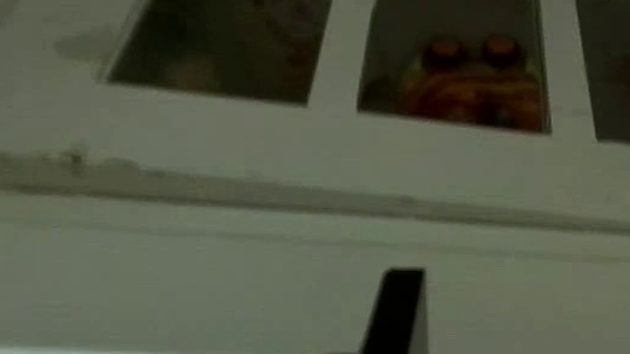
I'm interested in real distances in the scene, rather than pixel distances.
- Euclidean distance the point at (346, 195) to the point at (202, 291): 87mm.
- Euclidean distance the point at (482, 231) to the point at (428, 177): 49mm.
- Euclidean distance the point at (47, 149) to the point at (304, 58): 147mm.
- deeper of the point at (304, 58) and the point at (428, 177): The point at (304, 58).
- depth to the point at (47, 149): 437mm.
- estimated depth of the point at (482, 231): 382mm.
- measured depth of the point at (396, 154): 435mm.
